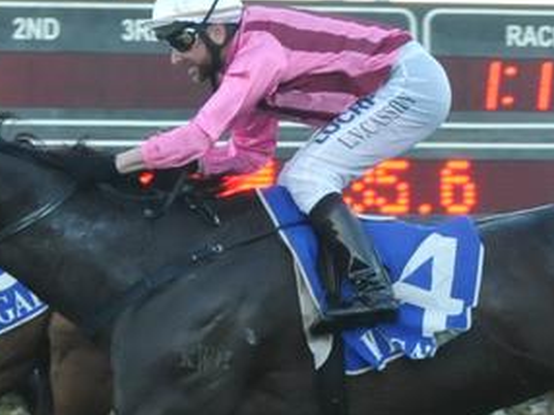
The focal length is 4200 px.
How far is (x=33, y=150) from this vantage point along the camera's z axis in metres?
10.7

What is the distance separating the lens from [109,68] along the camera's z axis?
19614 millimetres

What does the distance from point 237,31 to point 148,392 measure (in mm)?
1126

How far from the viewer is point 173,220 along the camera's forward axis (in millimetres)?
10592

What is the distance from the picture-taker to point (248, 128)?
11325 mm

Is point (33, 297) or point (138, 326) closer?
point (138, 326)

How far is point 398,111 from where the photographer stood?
1091 cm

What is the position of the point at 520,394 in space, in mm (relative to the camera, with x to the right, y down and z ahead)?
(612, 471, 10580)

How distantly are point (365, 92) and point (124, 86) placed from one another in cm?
854

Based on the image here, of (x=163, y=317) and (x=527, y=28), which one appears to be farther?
(x=527, y=28)

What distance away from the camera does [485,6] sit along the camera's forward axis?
20406 mm

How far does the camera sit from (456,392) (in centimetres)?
1045

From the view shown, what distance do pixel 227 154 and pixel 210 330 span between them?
1.29m

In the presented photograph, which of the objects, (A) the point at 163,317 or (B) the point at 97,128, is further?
(B) the point at 97,128

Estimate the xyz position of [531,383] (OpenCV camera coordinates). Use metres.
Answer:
(0.64, 0.44, 10.54)

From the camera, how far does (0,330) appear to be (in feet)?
40.3

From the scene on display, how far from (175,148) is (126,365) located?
538 mm

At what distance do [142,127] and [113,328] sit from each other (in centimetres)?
919

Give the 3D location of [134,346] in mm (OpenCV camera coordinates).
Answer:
(-344, 334, 10133)

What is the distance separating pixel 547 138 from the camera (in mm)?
20196

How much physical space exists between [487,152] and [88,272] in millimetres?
9655

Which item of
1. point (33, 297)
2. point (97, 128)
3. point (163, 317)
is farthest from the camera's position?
point (97, 128)

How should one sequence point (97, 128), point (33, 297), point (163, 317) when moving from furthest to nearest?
point (97, 128), point (33, 297), point (163, 317)
